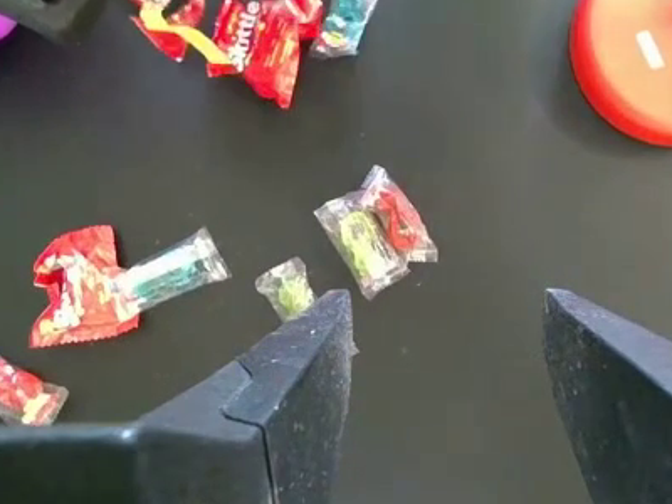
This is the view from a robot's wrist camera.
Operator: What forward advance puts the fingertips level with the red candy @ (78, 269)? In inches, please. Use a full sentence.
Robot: The remaining forward travel before the fingers are even with the red candy @ (78, 269) is 8.9 inches.
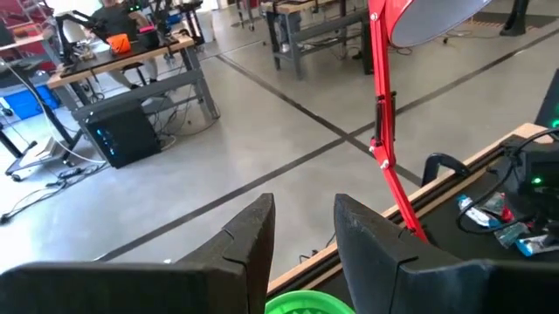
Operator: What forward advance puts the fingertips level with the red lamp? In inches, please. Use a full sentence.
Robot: The remaining forward travel before the fingers are even with the red lamp is 8.4 inches.
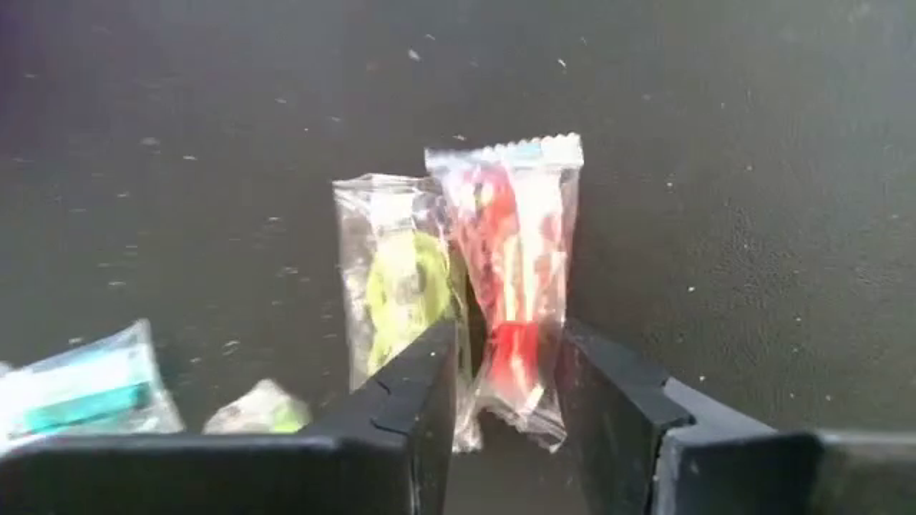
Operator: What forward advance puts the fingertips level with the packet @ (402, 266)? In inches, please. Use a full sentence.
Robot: The remaining forward travel before the fingers are even with the packet @ (402, 266) is 0.2 inches.
